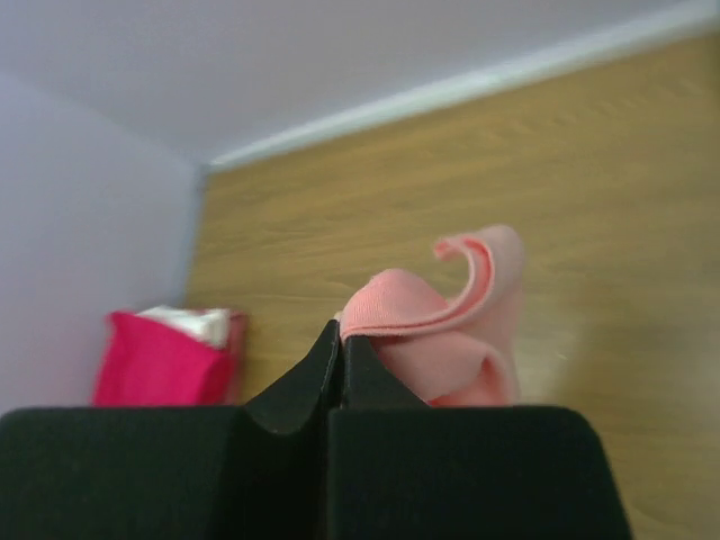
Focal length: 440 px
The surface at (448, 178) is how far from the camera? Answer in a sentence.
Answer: From the viewpoint of this photo, the surface at (448, 178) is 55.9 cm away.
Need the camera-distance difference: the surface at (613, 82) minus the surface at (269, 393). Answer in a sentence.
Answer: The depth of the surface at (613, 82) minus the depth of the surface at (269, 393) comes out to 37.8 cm.
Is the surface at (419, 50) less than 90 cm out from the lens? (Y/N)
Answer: Y
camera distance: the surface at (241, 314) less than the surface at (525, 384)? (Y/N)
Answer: N
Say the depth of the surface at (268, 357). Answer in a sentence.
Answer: Along the camera's viewing axis, the surface at (268, 357) is 67.0 cm out.
